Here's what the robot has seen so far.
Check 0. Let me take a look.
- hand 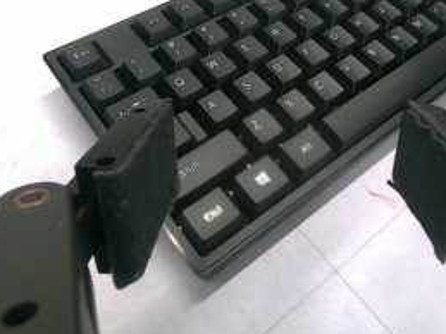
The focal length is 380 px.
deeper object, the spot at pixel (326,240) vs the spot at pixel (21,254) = spot at pixel (326,240)
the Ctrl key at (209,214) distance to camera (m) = 0.139
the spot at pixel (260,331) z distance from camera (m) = 0.134
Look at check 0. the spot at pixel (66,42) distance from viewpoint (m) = 0.208
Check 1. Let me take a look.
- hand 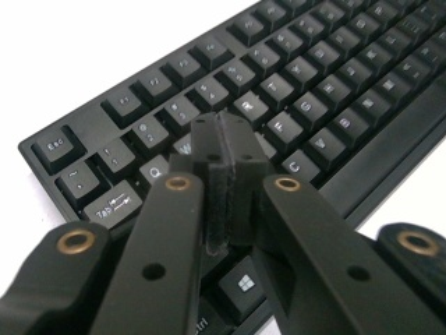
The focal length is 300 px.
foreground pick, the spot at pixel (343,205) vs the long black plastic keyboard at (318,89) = spot at pixel (343,205)
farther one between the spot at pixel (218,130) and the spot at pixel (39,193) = spot at pixel (39,193)
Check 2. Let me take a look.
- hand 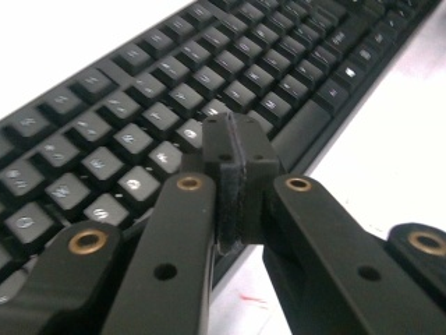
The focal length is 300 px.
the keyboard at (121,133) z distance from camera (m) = 0.144
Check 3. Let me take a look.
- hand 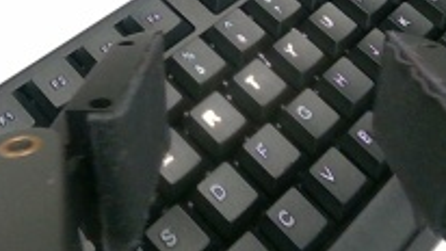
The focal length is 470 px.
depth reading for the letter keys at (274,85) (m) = 0.151
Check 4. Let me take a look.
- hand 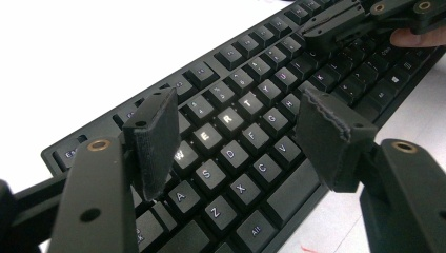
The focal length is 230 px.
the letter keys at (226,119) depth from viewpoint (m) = 0.147
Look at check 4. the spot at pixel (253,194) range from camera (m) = 0.129
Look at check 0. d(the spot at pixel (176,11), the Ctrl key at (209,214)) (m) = 0.110
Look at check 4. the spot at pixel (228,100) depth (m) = 0.154
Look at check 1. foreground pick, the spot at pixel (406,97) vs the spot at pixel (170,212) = spot at pixel (170,212)
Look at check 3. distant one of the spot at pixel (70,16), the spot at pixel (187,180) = spot at pixel (70,16)
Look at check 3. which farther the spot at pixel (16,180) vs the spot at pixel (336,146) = spot at pixel (336,146)
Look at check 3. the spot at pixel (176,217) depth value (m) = 0.131
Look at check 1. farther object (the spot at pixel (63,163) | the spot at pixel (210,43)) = spot at pixel (210,43)
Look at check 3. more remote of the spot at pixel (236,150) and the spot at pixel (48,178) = spot at pixel (236,150)
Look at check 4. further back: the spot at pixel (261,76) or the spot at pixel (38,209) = spot at pixel (261,76)
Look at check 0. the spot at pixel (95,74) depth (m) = 0.170
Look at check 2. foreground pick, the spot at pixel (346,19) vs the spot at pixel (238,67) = spot at pixel (238,67)
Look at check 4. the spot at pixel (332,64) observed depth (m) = 0.179
